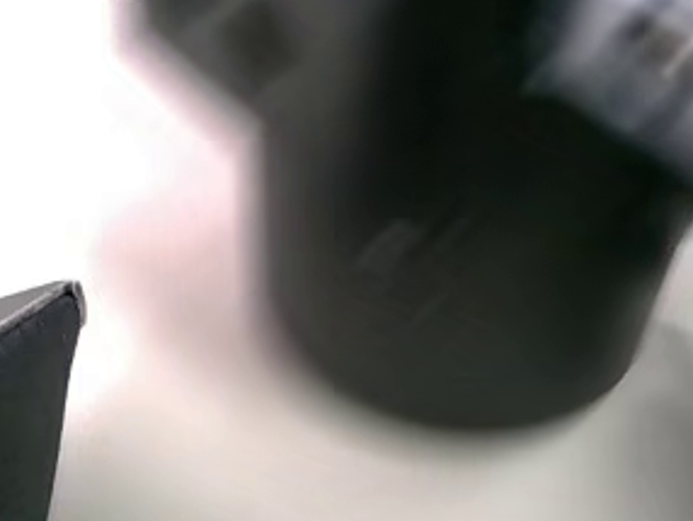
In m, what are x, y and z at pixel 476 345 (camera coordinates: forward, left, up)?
(0.097, -0.013, -0.008)

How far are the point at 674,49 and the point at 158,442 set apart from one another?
0.068 meters

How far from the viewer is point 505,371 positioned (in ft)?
0.329

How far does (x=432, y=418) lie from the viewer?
0.107 metres

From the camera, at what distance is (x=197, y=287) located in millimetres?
119

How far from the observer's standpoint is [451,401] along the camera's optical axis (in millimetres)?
104

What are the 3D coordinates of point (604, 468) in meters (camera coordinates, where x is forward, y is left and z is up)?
(0.105, -0.028, -0.023)

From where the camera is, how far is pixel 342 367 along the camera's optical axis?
107 millimetres

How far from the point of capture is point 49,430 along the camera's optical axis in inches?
3.36

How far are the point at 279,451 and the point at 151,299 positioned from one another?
0.026m

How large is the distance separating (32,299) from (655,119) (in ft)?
0.177

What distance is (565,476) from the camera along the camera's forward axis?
0.105 m

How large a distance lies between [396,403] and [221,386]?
2.0cm

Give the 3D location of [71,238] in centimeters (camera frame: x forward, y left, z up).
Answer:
(12.4, 3.6, 0.3)

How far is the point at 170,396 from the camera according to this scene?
0.109 meters

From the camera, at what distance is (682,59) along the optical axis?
0.203 ft
